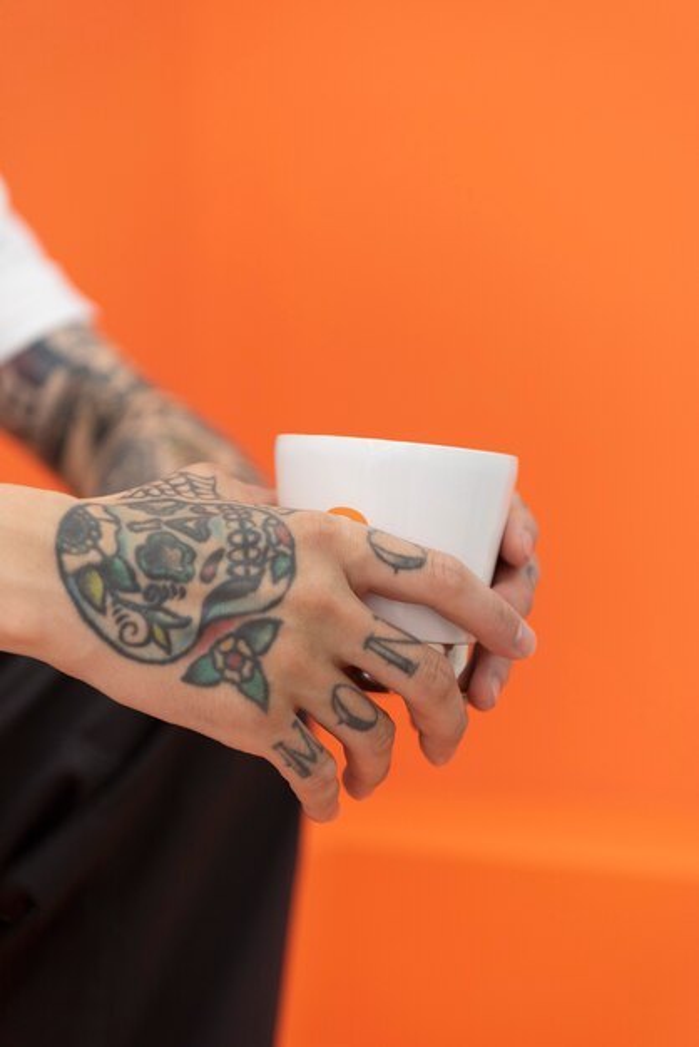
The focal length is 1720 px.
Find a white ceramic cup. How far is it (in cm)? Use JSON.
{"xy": [407, 504], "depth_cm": 67.3}
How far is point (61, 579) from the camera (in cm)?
66.4
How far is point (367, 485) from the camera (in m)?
0.67
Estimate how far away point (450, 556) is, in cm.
67.6
